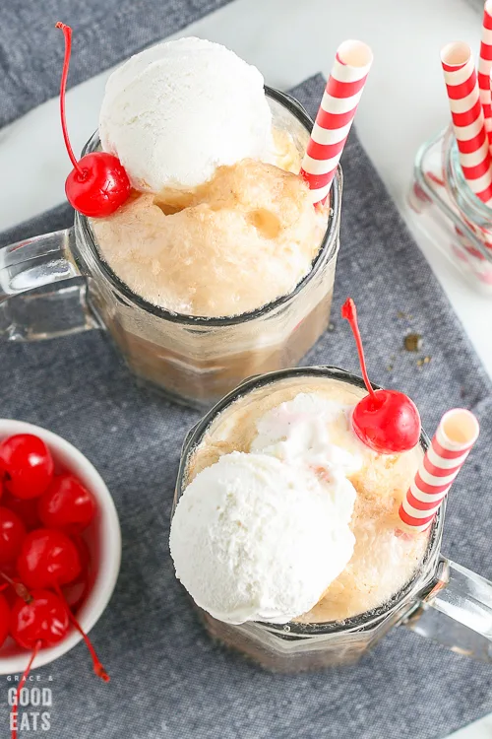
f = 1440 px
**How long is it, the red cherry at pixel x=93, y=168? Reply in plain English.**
Tip to tip, the red cherry at pixel x=93, y=168 measures about 6 centimetres.

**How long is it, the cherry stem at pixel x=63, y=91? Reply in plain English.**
Tip to tip, the cherry stem at pixel x=63, y=91 measures about 5 centimetres.

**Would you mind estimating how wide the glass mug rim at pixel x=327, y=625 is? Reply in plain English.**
The glass mug rim at pixel x=327, y=625 is approximately 9 centimetres in width.

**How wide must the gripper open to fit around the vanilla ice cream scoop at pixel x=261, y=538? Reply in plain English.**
To fit around the vanilla ice cream scoop at pixel x=261, y=538, the fingers should spread 5 centimetres.

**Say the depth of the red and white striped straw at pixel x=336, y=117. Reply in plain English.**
Relative to the camera, the red and white striped straw at pixel x=336, y=117 sits at a depth of 42 centimetres.

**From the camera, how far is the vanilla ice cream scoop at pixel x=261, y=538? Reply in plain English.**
The z-distance from the camera to the vanilla ice cream scoop at pixel x=261, y=538 is 41 centimetres.

